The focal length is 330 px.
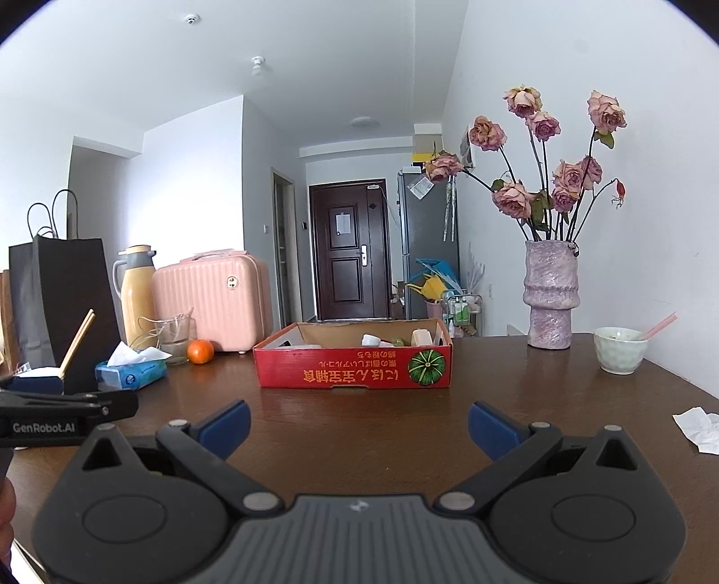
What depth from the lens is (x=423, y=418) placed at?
1.384 feet

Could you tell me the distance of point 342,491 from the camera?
28.8cm

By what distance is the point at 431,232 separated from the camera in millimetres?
3144

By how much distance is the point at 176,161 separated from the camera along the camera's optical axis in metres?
2.80

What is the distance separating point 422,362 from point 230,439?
429mm

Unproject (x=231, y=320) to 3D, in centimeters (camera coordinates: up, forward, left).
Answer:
(1.1, 75.6, 30.7)

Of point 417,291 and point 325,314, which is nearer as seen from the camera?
point 417,291

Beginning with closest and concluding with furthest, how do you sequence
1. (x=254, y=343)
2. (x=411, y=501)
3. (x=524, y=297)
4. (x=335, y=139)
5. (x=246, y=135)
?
(x=411, y=501) → (x=524, y=297) → (x=254, y=343) → (x=246, y=135) → (x=335, y=139)

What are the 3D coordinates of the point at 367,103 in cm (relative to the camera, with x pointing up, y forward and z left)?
(243.5, 309.2, -7.5)

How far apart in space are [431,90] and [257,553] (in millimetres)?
3506

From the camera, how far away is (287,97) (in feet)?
9.25

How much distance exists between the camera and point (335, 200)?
484.7 centimetres

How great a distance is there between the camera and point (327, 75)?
245.1 centimetres

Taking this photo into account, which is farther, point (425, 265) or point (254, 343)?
point (425, 265)

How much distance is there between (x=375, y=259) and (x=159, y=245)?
3053mm

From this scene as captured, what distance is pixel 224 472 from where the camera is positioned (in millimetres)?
64

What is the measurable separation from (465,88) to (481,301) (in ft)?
5.23

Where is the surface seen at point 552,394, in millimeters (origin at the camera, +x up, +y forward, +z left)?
(-106, 447, -293)

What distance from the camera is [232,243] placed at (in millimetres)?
2907

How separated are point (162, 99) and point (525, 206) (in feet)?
11.29

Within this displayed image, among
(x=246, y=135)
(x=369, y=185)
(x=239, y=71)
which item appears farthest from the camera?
(x=369, y=185)

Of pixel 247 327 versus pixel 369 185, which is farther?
pixel 369 185

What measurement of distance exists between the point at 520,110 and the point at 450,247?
8.968 feet
